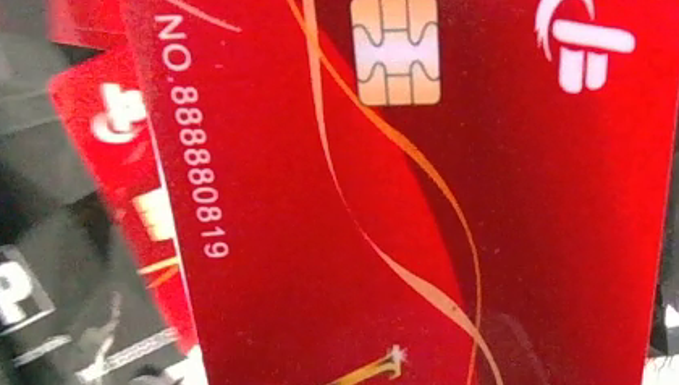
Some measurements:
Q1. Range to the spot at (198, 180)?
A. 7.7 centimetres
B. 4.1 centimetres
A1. A.

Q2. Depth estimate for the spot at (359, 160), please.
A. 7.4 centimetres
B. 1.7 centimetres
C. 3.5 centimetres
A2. A.

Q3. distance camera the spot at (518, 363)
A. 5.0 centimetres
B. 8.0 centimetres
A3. B.

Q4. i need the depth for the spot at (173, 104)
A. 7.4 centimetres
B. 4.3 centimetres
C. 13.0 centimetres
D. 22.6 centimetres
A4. A.

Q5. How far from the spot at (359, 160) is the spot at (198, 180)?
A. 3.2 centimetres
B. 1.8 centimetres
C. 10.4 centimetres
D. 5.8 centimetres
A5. B.

